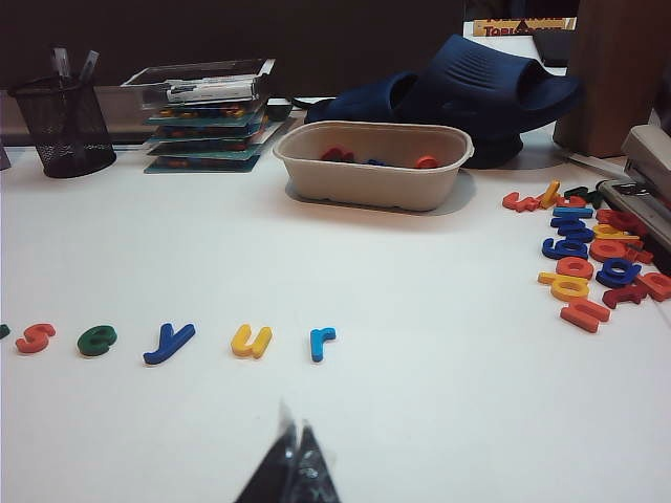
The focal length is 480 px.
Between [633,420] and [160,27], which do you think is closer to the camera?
[633,420]

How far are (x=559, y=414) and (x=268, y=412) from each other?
15.6 cm

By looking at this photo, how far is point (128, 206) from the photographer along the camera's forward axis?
1.611 feet

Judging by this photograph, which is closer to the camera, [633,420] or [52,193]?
[633,420]

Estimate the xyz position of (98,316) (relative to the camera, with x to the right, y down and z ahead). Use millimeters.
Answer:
(-175, 48, 345)

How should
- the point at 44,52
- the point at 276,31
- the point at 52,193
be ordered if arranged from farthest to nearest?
the point at 44,52 > the point at 276,31 > the point at 52,193

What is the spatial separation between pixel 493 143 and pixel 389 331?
0.912 feet

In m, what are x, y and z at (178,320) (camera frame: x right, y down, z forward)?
(-0.115, 0.049, 0.337)

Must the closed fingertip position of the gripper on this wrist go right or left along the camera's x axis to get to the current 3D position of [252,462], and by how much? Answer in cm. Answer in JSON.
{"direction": "left", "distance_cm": 3.6}

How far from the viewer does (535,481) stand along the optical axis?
0.224 m

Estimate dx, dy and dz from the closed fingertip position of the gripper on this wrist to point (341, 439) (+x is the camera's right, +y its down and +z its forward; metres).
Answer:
(0.009, 0.061, 0.153)

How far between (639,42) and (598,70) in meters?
0.041

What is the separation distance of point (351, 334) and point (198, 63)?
19.21 inches

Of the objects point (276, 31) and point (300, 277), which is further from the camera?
point (276, 31)

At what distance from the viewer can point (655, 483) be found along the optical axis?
21.9cm

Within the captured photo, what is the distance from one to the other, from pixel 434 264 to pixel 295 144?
21.8cm

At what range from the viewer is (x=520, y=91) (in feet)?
1.639

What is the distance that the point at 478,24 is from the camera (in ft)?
3.777

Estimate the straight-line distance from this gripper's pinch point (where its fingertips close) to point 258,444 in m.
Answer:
0.170

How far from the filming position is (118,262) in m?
0.404

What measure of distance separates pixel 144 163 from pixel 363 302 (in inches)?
15.10

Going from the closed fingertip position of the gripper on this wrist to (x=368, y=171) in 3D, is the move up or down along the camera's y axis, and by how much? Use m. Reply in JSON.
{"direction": "up", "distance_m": 0.107}

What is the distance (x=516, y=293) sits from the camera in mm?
337

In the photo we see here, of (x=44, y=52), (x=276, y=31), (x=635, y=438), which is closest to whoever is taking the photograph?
(x=635, y=438)

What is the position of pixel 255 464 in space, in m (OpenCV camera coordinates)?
(-0.043, 0.107, 0.239)

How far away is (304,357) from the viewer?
0.981 feet

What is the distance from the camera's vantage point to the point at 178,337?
0.313 m
